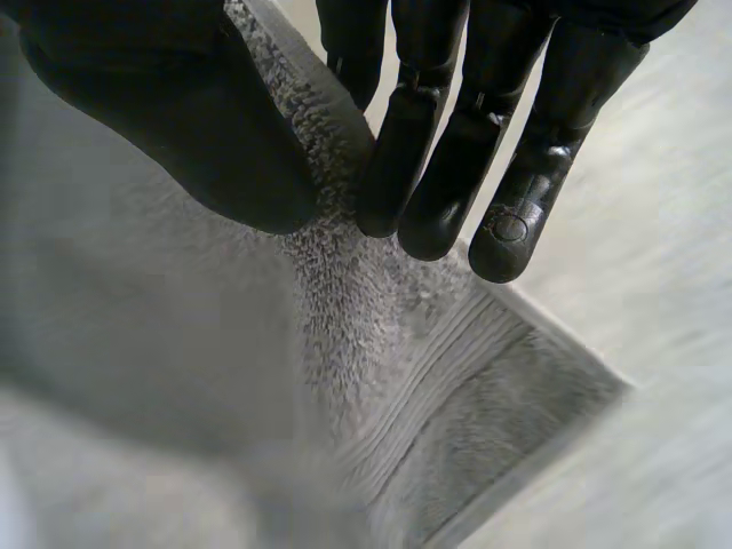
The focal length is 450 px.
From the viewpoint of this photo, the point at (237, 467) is 54.4 cm away.
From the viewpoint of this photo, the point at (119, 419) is 54.2 cm away.
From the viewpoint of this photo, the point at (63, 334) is 55.8 cm away.
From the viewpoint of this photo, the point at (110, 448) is 53.4 cm away.
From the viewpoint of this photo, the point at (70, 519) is 50.9 cm away.
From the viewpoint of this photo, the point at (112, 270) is 58.0 cm away.
